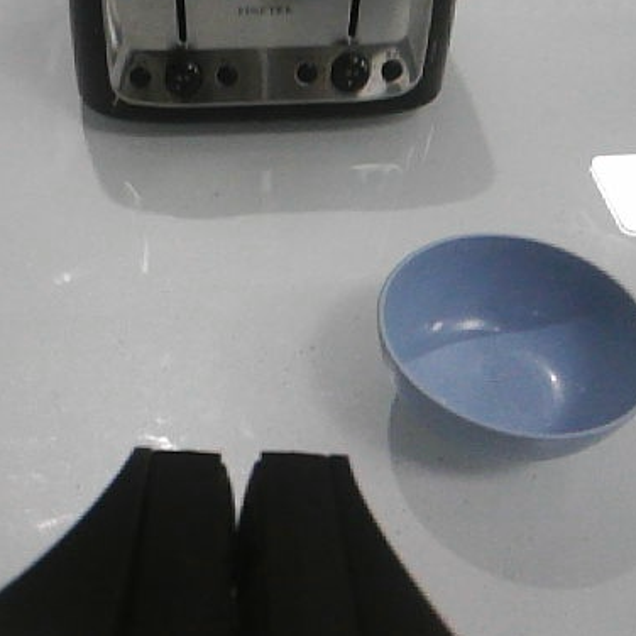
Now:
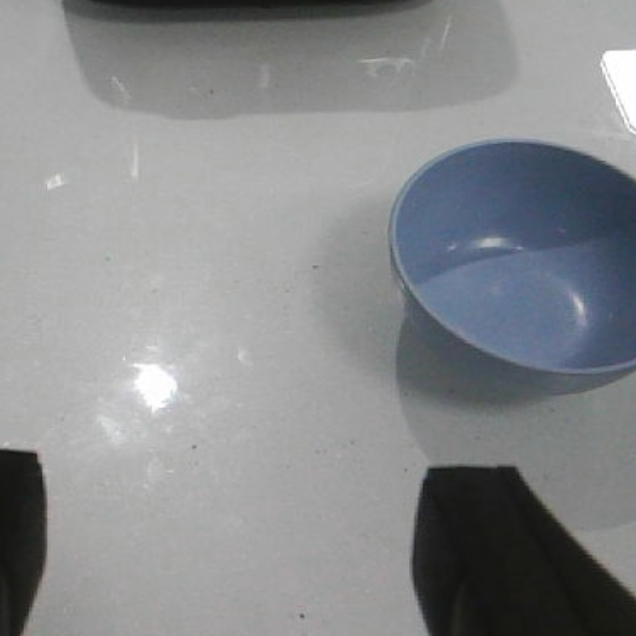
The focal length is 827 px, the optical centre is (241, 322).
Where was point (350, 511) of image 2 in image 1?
hidden
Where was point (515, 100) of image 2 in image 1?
[492, 201]
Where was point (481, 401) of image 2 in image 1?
[468, 470]
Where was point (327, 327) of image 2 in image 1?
[323, 402]
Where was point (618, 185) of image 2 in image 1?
[584, 272]
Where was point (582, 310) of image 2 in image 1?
[557, 384]
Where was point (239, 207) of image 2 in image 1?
[241, 295]
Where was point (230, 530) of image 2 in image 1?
hidden
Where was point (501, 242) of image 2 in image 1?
[482, 324]
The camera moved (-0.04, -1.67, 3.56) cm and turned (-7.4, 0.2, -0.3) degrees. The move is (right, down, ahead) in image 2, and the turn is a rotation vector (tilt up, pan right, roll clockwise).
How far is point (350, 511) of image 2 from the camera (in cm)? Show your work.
Match in image 1: hidden, so can't triangulate
Estimated depth ≈ 36.0 cm
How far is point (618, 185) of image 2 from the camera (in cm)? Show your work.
Match in image 1: (584, 272)
Lens distortion: small
Without the rotation = (584, 272) rotated by (7.4, -0.2, 0.3) degrees = (587, 165)
Disparity in x = 587 - 618 = -31 px
Pixels from centre = 587 - 241 = 346 px
Depth = (focal length * move right - pixels from centre * move ahead) / disparity = (827 * (-0.04) - 346 * 3.56) / (-31) = (-33.08 - 1231.76) / (-31) = -1264.84 / (-31) = 40.8 cm
